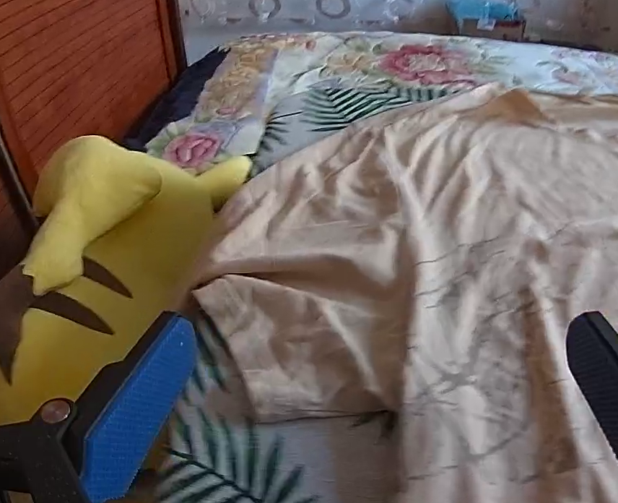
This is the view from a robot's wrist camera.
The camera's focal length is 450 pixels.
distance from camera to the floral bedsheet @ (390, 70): 1112 millimeters
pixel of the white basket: can't see any white basket
